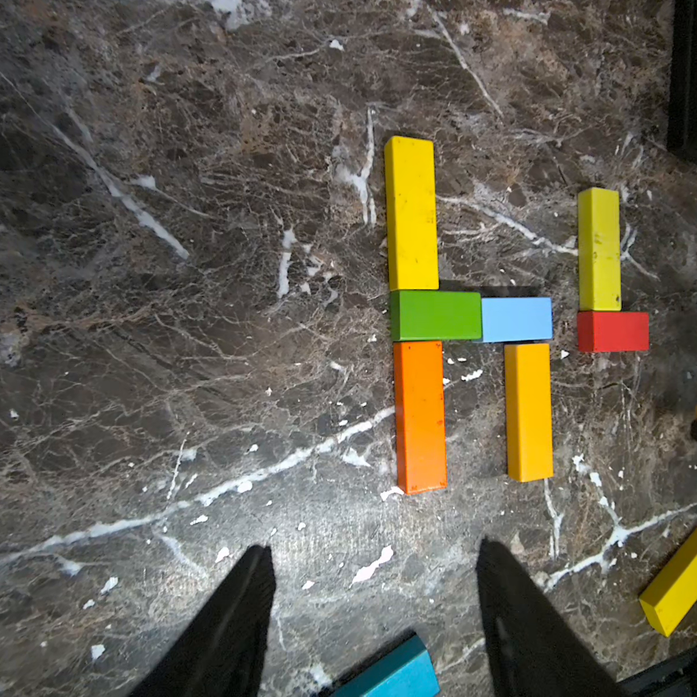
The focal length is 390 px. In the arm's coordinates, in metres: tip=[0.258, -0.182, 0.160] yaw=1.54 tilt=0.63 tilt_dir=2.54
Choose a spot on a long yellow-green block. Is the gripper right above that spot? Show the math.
Long yellow-green block: pixel (597, 204)
Spot straight below the gripper: (280, 442)
Gap right in the picture ≈ 0.239 m
Gap up in the picture ≈ 0.155 m
Picture right, in the arm's axes = (cos(yaw), sin(yaw)) = (cos(1.54), sin(1.54)) = (0.031, 1.000)
Picture up, in the arm's axes = (-sin(yaw), cos(yaw)) = (-1.000, 0.031)
Move = gap right × picture right + gap up × picture up = 0.239 × (0.031, 1.000) + 0.155 × (-1.000, 0.031) = (-0.148, 0.244) m
Goal = tip + move = (0.258, -0.182) + (-0.148, 0.244) = (0.110, 0.062) m
Length of the move = √((-0.148)² + 0.244²) = 0.285 m
Lined up (within 0.02 m)? 0.285 ≥ 0.02, so no
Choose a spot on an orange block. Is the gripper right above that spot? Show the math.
Orange block: pixel (420, 388)
Spot straight below the gripper: (280, 442)
Gap right in the picture ≈ 0.085 m
Gap up in the picture ≈ 0.028 m
Picture right, in the arm's axes = (cos(yaw), sin(yaw)) = (cos(1.54), sin(1.54)) = (0.031, 1.000)
Picture up, in the arm's axes = (-sin(yaw), cos(yaw)) = (-1.000, 0.031)
Move = gap right × picture right + gap up × picture up = 0.085 × (0.031, 1.000) + 0.028 × (-1.000, 0.031) = (-0.025, 0.086) m
Goal = tip + move = (0.258, -0.182) + (-0.025, 0.086) = (0.233, -0.096) m
Length of the move = √((-0.025)² + 0.086²) = 0.090 m
Lined up (within 0.02 m)? 0.090 ≥ 0.02, so no
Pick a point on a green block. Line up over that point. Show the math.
Green block: pixel (431, 315)
Spot straight below the gripper: (280, 442)
Gap right in the picture ≈ 0.093 m
Gap up in the picture ≈ 0.071 m
Picture right, in the arm's axes = (cos(yaw), sin(yaw)) = (cos(1.54), sin(1.54)) = (0.031, 1.000)
Picture up, in the arm's axes = (-sin(yaw), cos(yaw)) = (-1.000, 0.031)
Move = gap right × picture right + gap up × picture up = 0.093 × (0.031, 1.000) + 0.071 × (-1.000, 0.031) = (-0.068, 0.095) m
Goal = tip + move = (0.258, -0.182) + (-0.068, 0.095) = (0.190, -0.087) m
Length of the move = √((-0.068)² + 0.095²) = 0.117 m
Lined up to begin with (within 0.02 m)? 0.117 ≥ 0.02, so no
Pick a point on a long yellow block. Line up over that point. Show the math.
Long yellow block: pixel (683, 579)
Spot straight below the gripper: (280, 442)
Gap right in the picture ≈ 0.330 m
Gap up in the picture ≈ -0.129 m
Picture right, in the arm's axes = (cos(yaw), sin(yaw)) = (cos(1.54), sin(1.54)) = (0.031, 1.000)
Picture up, in the arm's axes = (-sin(yaw), cos(yaw)) = (-1.000, 0.031)
Move = gap right × picture right + gap up × picture up = 0.330 × (0.031, 1.000) + (-0.129) × (-1.000, 0.031) = (0.139, 0.326) m
Goal = tip + move = (0.258, -0.182) + (0.139, 0.326) = (0.397, 0.144) m
Length of the move = √(0.139² + 0.326²) = 0.354 m
Lined up to begin with (within 0.02 m)? 0.354 ≥ 0.02, so no
